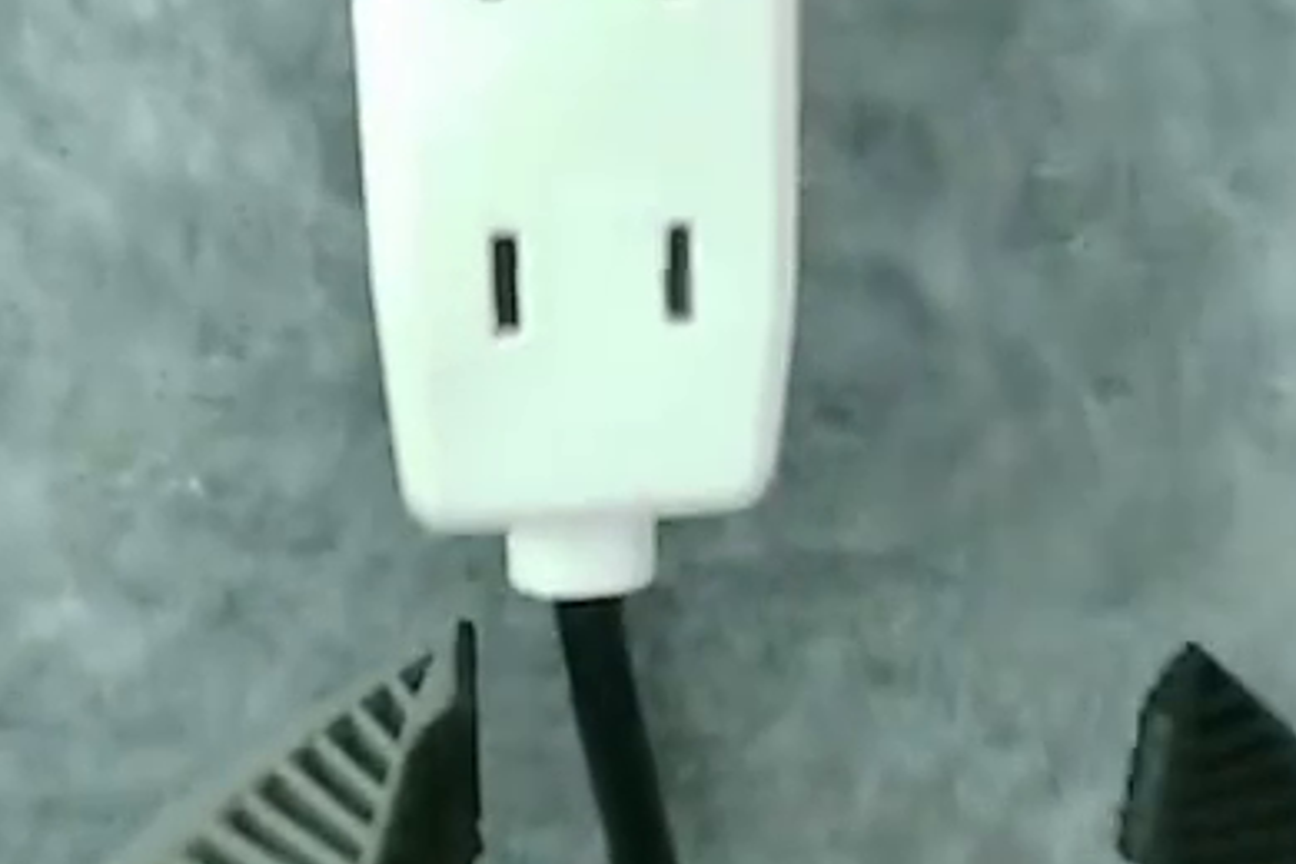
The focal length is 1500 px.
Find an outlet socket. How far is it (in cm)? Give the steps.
Pixel: (569, 164)
Edges: (363, 194), (795, 194)
Span in the image = 795 - 363 = 432 px
Real span ~ 3.0 cm
Depth = focal length * real span / span in the image = 1500 * 3.0 / 432 = 10.4 cm
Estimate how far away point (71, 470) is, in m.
0.122
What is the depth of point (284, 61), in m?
0.118
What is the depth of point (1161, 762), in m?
0.110
